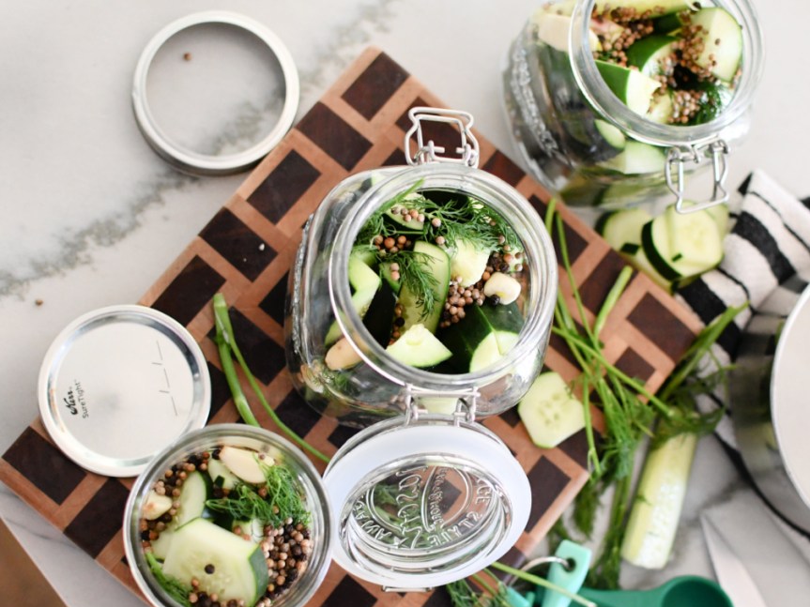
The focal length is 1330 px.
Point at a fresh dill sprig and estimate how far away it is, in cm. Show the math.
Pixel: (267, 505)
Endpoints: (207, 507), (302, 494)
Size in the image = sqrt((302 - 207)^2 + (507 - 494)^2) = 96 px
Physical size ≈ 4.5 cm
Depth = focal length * physical size / size in the image = 1330 * 4.5 / 96 = 62.3 cm
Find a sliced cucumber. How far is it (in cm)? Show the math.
Pixel: (217, 562)
Endpoints: (170, 542), (267, 584)
Size in the image = sqrt((267 - 170)^2 + (584 - 542)^2) = 106 px
Physical size ≈ 4.8 cm
Depth = focal length * physical size / size in the image = 1330 * 4.8 / 106 = 60.2 cm
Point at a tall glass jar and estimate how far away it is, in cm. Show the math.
Pixel: (343, 319)
Endpoints: (309, 402), (513, 189)
Size in the image = sqrt((513 - 309)^2 + (402 - 189)^2) = 295 px
Physical size ≈ 13.6 cm
Depth = focal length * physical size / size in the image = 1330 * 13.6 / 295 = 61.3 cm
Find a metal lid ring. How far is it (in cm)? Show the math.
Pixel: (192, 157)
Endpoints: (160, 155), (277, 37)
Size in the image = sqrt((277 - 160)^2 + (155 - 37)^2) = 166 px
Physical size ≈ 9.1 cm
Depth = focal length * physical size / size in the image = 1330 * 9.1 / 166 = 72.9 cm
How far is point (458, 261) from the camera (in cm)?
60.6
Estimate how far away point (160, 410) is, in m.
0.68
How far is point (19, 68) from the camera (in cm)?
73.2
